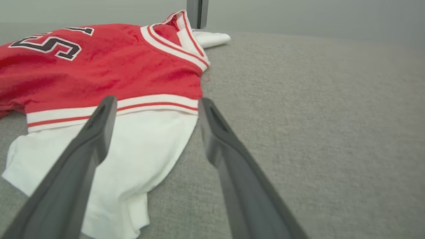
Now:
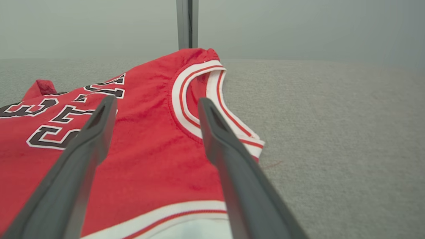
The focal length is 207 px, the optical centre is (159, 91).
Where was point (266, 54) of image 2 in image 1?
[279, 32]
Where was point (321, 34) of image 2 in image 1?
[340, 13]
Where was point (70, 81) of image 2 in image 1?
hidden
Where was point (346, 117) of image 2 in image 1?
[373, 99]
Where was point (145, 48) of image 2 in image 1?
[151, 19]
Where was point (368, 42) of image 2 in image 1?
[390, 25]
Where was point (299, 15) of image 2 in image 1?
out of view
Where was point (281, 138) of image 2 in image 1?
[302, 116]
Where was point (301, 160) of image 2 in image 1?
[325, 141]
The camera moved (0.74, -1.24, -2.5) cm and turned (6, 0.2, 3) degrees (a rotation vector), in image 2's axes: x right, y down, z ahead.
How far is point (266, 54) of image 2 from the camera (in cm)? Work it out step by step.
Same point in image 1: (279, 32)
Lens distortion: small
Corrected for the turn = (279, 32) rotated by (-6, -0.2, -3) degrees = (272, 49)
Disparity in x = 272 − 266 = 6 px, too small to triangulate
Estimated depth ≈ 63.0 cm
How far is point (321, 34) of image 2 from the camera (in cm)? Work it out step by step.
Same point in image 1: (340, 13)
Lens distortion: too large to triangulate
Estimated depth ≈ 56.0 cm
